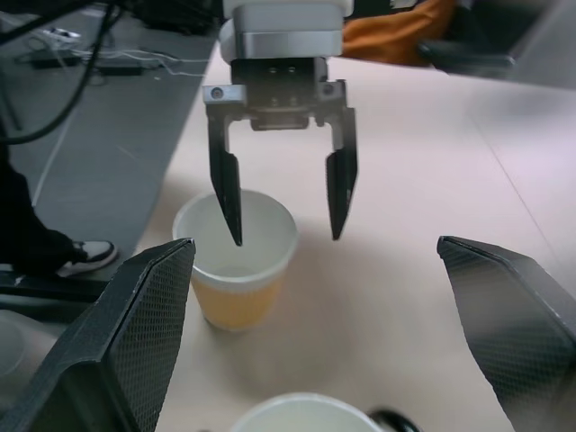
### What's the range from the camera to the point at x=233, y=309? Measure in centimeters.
Around 23.0 cm.

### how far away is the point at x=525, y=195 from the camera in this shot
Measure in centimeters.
Around 41.4 cm.

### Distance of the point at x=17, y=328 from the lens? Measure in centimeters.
Around 35.0 cm.

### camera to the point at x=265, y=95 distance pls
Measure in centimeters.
Around 17.7 cm.

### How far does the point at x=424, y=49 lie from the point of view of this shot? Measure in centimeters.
Around 81.2 cm.

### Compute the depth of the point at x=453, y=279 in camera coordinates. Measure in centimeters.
Around 9.3 cm.

